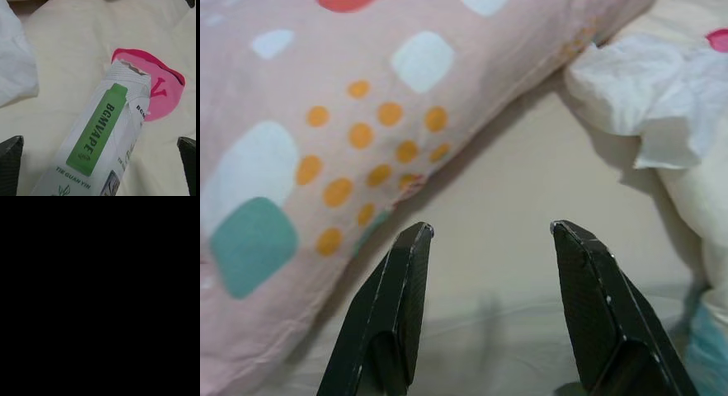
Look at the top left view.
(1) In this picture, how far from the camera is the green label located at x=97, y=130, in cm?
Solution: 15.6 cm.
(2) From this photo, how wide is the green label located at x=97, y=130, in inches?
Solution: 0.6 in.
